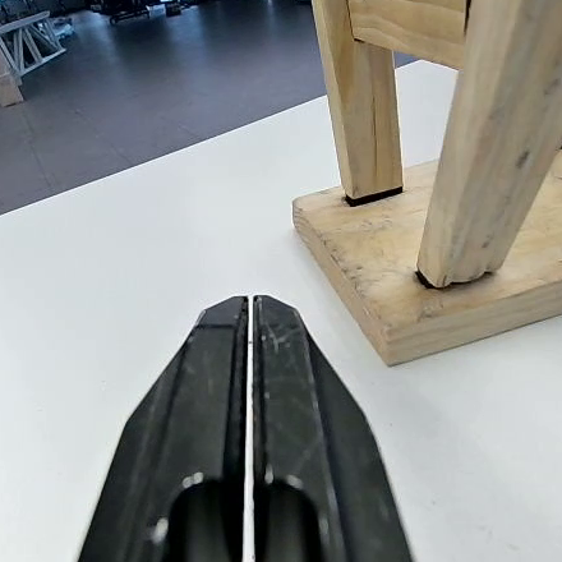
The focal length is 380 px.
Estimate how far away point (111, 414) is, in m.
0.195
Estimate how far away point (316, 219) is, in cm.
25.2
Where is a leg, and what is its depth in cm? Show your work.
Position in the image: (359, 79)
Edges: (326, 82), (394, 76)
Span in pixels = sqrt((394 - 326)**2 + (82 - 76)**2) = 68 px
Physical span ~ 3.8 cm
Distance from the camera = focal length * physical span / span in pixels = 380 * 3.8 / 68 = 21.2 cm
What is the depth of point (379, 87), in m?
0.220
